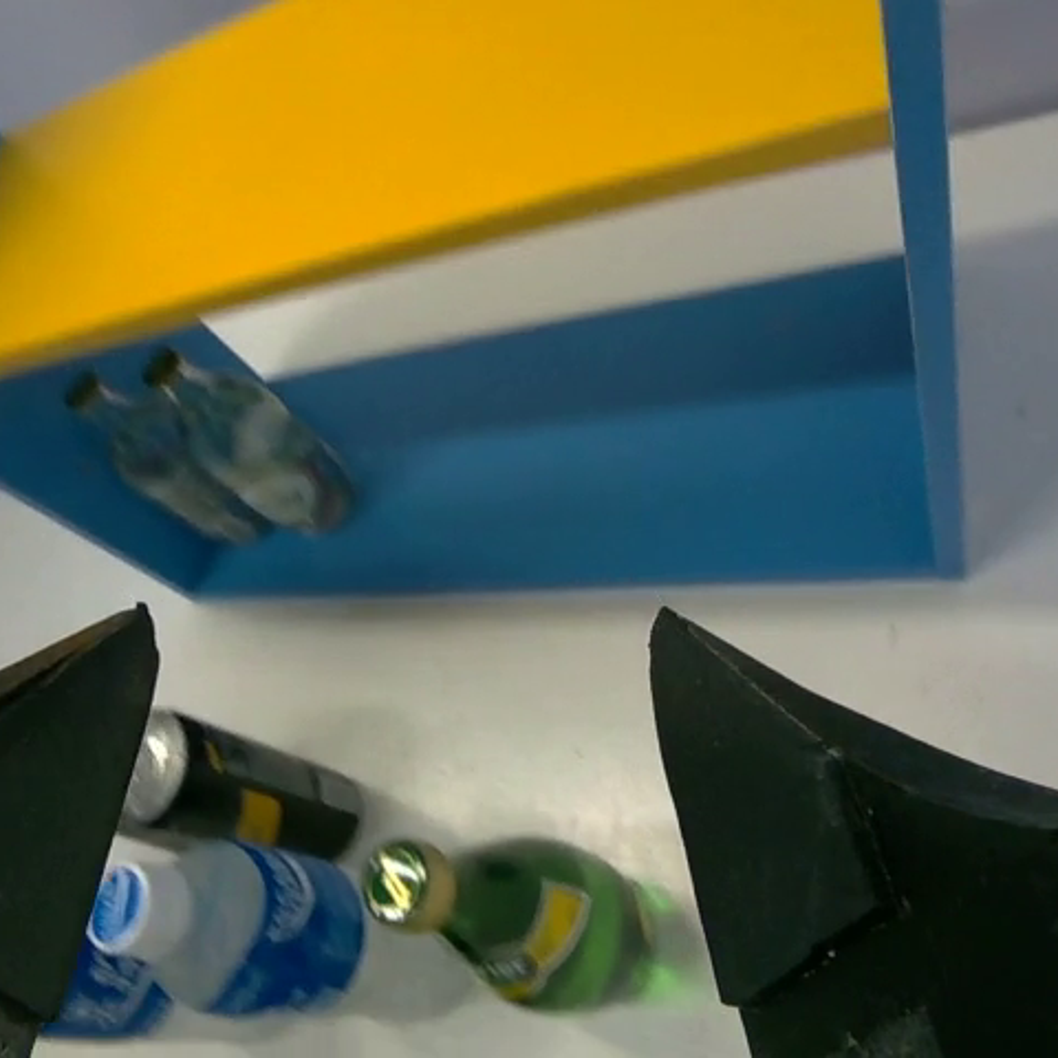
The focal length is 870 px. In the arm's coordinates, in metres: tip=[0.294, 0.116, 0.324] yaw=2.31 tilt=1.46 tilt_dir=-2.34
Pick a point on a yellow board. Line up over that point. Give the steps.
Yellow board: pixel (316, 142)
Going straight down, the gripper lands at: (780, 902)
Gap right in the picture ~ -0.067 m
Gap up in the picture ~ 0.240 m
Picture right, in the arm's axes = (cos(yaw), sin(yaw)) = (cos(2.31), sin(2.31)) = (-0.674, 0.739)
Picture up, in the arm's axes = (-sin(yaw), cos(yaw)) = (-0.739, -0.674)
Move = gap right * picture right + gap up * picture up = -0.067 * (-0.674, 0.739) + 0.240 * (-0.739, -0.674) = (-0.132, -0.211) m
New position = tip + move = (0.294, 0.116) + (-0.132, -0.211) = (0.162, -0.095) m
Length of the move = sqrt((-0.132)**2 + (-0.211)**2) = 0.249 m
Lined up to begin with (within 0.02 m)? 0.249 >= 0.02, so no
